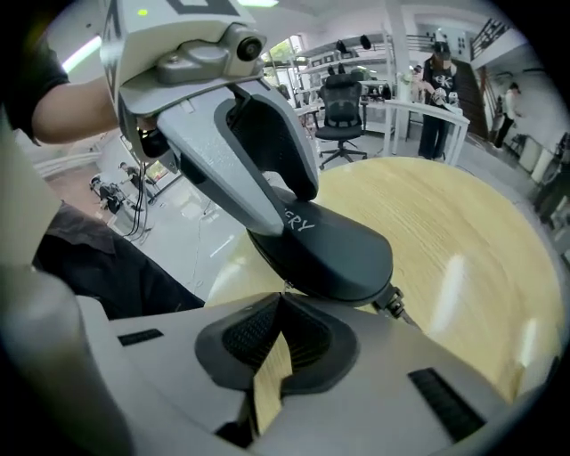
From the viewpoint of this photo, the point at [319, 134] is 52.8in away.
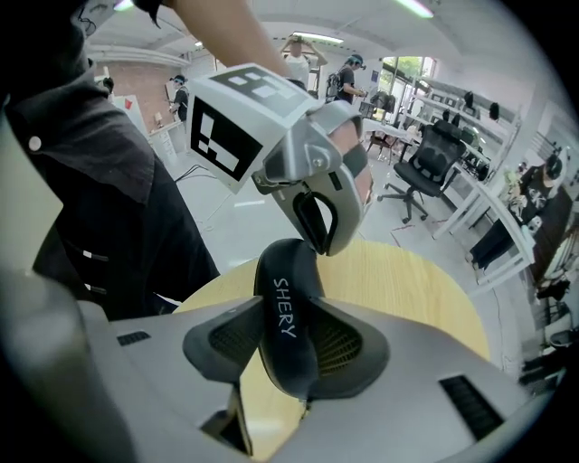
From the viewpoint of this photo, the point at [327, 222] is 48.0in away.
